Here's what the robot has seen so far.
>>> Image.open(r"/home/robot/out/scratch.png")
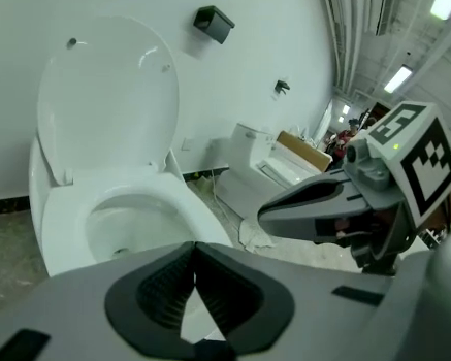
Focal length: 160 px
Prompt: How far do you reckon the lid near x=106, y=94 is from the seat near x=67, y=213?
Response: 0.284 metres.

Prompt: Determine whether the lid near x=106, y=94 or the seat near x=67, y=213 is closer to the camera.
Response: The seat.

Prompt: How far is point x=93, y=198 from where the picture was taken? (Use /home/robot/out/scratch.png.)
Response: 0.255 metres.

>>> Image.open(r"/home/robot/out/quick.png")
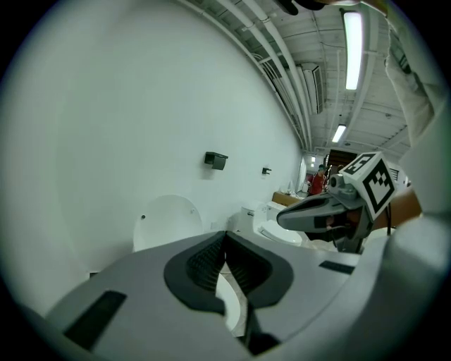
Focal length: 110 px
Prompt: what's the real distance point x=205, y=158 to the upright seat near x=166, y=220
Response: 0.546 metres.

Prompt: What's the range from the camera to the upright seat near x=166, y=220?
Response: 0.442 metres.

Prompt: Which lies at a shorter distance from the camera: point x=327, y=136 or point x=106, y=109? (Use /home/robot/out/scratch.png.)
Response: Point x=106, y=109.

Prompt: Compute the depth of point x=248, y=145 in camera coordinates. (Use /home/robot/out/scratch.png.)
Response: 1.020 metres.

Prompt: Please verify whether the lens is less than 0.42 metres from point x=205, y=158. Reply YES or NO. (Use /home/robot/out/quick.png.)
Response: NO.

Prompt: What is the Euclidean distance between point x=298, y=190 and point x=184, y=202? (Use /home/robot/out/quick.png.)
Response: 5.696 metres.

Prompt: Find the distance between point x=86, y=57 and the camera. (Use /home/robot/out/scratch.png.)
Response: 0.188 metres.

